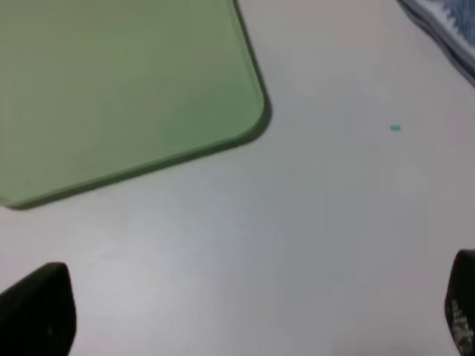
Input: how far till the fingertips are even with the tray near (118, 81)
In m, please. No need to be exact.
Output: 0.31 metres more.
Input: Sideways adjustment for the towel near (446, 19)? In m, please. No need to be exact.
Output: I'd say 0.17 metres right.
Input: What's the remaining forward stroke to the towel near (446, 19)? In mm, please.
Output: I'd say 307 millimetres.
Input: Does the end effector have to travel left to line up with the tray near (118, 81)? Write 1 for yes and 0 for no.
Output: 1
